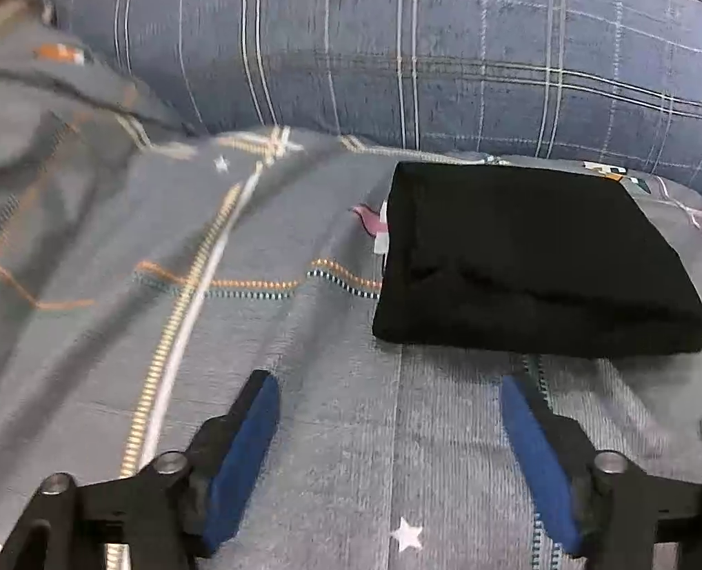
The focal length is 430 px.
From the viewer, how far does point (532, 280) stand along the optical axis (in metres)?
0.199

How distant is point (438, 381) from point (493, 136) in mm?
311

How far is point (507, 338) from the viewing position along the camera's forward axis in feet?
0.658

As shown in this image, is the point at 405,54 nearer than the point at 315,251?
No

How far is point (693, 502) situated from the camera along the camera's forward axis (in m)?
0.056

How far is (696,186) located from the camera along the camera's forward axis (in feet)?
1.373

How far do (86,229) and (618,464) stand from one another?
0.387 m

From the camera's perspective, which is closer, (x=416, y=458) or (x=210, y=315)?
(x=416, y=458)

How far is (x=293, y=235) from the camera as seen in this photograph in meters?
0.306

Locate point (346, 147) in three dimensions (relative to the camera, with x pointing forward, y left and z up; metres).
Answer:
(0.404, 0.006, 0.135)

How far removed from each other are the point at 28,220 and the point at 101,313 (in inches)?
4.88

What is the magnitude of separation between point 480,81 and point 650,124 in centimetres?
21.9

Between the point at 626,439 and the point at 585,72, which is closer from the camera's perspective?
the point at 626,439

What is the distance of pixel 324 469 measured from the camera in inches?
7.70

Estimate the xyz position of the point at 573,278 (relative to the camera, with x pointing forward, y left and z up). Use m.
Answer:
(0.201, -0.116, 0.002)

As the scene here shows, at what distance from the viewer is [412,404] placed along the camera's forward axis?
217mm

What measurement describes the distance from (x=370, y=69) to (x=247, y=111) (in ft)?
0.450

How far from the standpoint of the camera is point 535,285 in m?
0.198

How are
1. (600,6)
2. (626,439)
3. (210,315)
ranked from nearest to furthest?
1. (626,439)
2. (210,315)
3. (600,6)

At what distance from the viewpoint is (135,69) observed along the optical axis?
387mm

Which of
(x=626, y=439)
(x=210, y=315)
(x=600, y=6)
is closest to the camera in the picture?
(x=626, y=439)

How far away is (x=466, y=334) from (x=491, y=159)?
0.909 feet

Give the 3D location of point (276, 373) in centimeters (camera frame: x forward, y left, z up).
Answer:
(21.2, 3.9, -4.5)
